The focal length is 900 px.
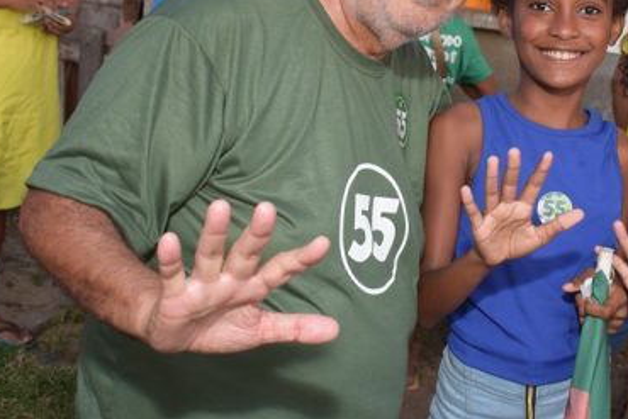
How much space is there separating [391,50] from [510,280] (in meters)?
0.76

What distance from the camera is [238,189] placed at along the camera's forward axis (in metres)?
1.50

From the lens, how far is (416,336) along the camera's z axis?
15.1ft

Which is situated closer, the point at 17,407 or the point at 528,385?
the point at 528,385

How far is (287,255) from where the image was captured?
123 centimetres

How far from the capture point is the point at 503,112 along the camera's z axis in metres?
2.25

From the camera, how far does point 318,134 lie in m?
1.53

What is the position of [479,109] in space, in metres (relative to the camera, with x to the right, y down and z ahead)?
(0.42, -0.25, 2.23)

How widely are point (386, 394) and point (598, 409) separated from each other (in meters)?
0.64

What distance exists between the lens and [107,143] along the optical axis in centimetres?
136

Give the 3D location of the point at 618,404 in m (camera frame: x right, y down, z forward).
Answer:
(1.48, 0.95, 4.29)

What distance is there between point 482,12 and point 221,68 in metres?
4.13

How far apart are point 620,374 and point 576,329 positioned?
8.05 ft

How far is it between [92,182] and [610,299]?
1.25 m

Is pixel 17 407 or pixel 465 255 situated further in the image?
pixel 17 407

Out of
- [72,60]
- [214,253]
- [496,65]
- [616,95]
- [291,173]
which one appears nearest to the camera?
[214,253]

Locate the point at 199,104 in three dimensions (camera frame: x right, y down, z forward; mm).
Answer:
(-176, -165, 1424)

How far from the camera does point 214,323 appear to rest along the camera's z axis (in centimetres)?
128

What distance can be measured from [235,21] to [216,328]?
515mm

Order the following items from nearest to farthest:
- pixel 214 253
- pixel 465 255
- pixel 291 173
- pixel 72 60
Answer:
1. pixel 214 253
2. pixel 291 173
3. pixel 465 255
4. pixel 72 60

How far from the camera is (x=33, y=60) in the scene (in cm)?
421

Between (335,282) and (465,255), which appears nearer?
(335,282)

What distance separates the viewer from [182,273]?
1.19m
